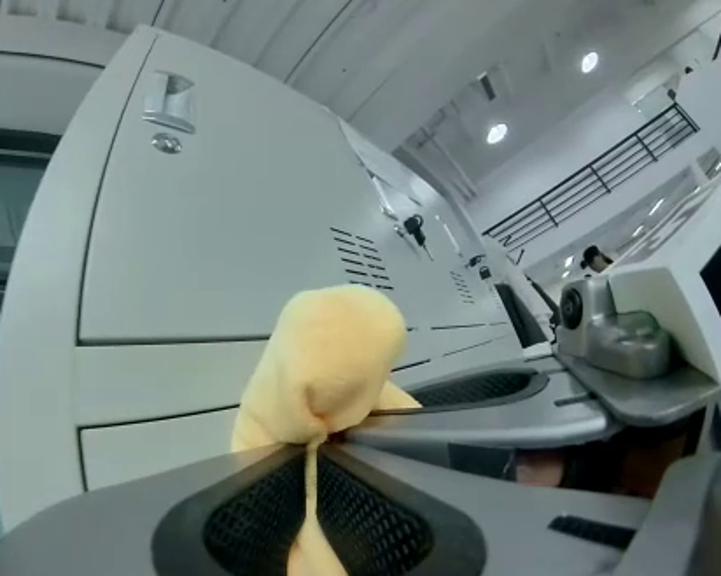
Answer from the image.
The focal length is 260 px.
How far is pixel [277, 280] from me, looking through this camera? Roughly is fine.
16 centimeters

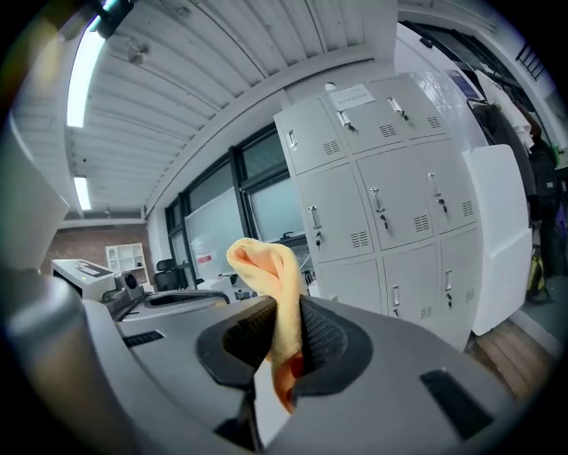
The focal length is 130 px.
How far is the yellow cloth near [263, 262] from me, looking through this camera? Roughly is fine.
13 centimeters

